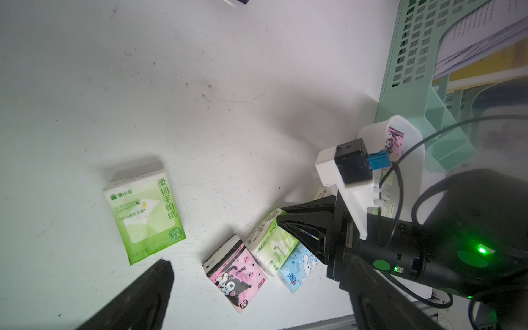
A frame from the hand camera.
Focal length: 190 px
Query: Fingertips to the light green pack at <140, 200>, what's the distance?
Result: Approximately 14.2 centimeters.
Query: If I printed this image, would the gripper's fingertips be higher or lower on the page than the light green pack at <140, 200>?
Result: Lower.
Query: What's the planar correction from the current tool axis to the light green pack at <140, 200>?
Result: 11.5 centimeters to the left, 2.1 centimeters down.
